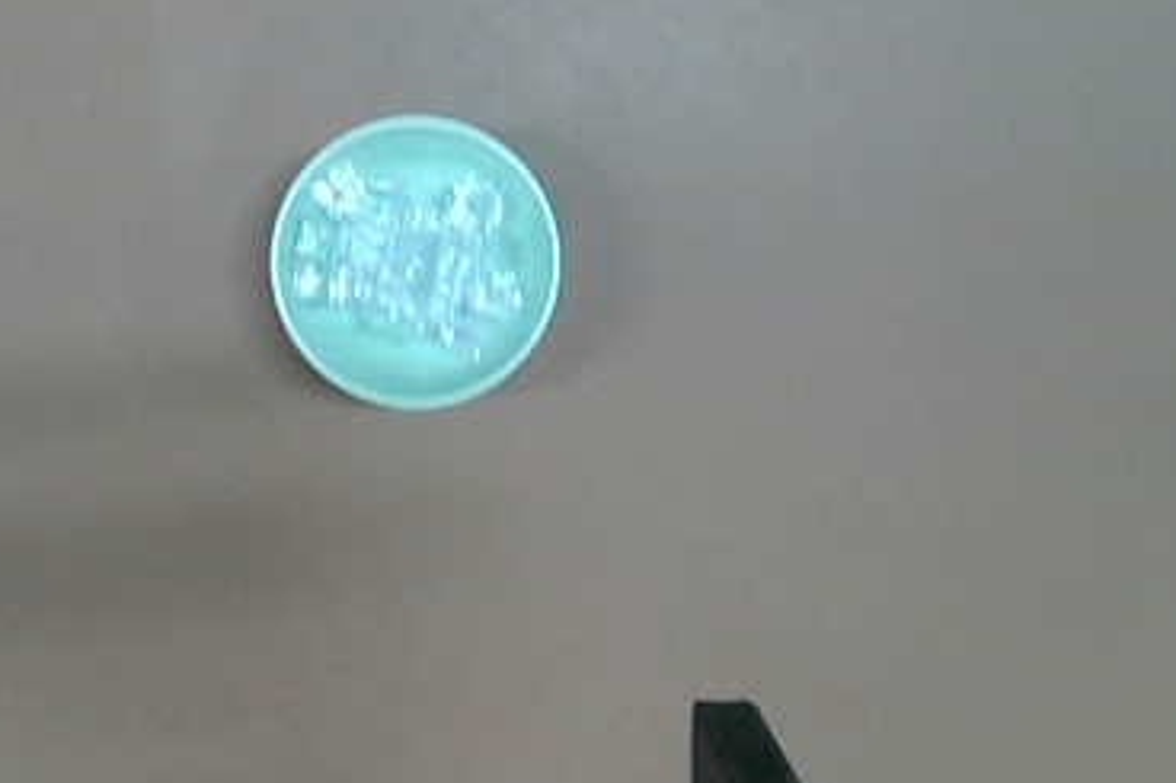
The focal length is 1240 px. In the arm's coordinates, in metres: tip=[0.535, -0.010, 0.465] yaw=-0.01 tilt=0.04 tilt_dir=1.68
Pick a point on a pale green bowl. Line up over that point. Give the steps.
Pale green bowl: pixel (391, 365)
Spot straight below the gripper: (383, 328)
Error right in the picture ≈ 0.004 m
Error up in the picture ≈ -0.018 m
Picture right, in the arm's axes = (cos(yaw), sin(yaw)) = (cos(-0.01), sin(-0.01)) = (1.000, -0.010)
Picture up, in the arm's axes = (-sin(yaw), cos(yaw)) = (0.010, 1.000)
Move = error right * picture right + error up * picture up = 0.004 * (1.000, -0.010) + (-0.018) * (0.010, 1.000) = (0.004, -0.018) m
Goal = tip + move = (0.535, -0.010) + (0.004, -0.018) = (0.539, -0.028) m
Length of the move = sqrt(0.004^2 + (-0.018)^2) = 0.018 m
Already lined up (within 0.02 m)? 0.018 < 0.02, so yes
